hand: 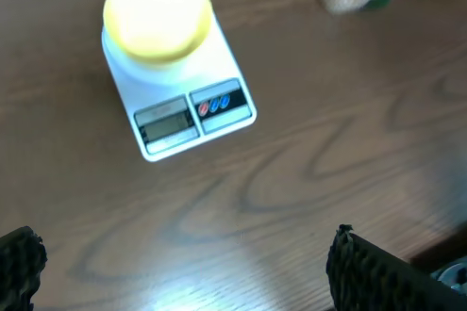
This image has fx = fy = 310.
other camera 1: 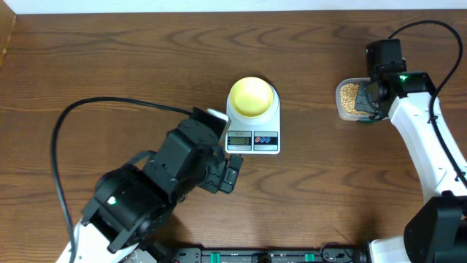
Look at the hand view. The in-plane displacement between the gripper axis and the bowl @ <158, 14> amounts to 37 mm to the left and 47 mm up.
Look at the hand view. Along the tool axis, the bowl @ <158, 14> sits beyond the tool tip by 331 mm.
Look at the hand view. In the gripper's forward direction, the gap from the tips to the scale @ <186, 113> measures 283 mm.
